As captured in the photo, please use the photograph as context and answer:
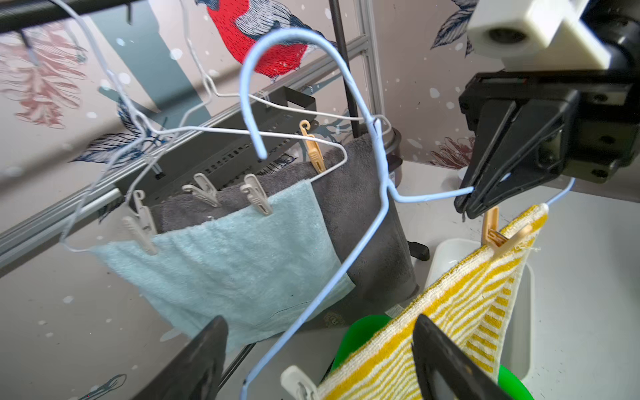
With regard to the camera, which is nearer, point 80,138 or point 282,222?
point 282,222

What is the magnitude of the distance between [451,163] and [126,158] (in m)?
0.956

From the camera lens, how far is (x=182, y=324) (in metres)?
0.400

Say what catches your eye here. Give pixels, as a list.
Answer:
- white clothespin [297,382]

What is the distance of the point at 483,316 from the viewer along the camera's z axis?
24.3cm

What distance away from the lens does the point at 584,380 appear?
0.347 meters

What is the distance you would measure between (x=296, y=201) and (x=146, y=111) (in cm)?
38.6

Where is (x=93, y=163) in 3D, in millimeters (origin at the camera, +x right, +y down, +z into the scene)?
(-408, -54, 406)

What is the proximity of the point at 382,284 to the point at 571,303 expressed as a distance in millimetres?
349

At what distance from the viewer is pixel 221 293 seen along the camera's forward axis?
13.72 inches

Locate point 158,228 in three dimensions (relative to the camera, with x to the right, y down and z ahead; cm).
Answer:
(-22.9, 4.3, 32.0)

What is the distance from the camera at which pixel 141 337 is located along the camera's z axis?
525 mm

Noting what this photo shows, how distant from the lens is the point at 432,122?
0.790 meters

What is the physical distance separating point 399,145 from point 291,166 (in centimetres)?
47.7

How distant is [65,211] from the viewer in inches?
14.06

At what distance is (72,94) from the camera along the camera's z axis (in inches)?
14.61

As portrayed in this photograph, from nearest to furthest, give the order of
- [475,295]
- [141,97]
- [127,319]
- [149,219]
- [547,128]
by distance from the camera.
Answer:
[547,128]
[475,295]
[149,219]
[141,97]
[127,319]

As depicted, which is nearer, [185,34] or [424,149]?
[185,34]
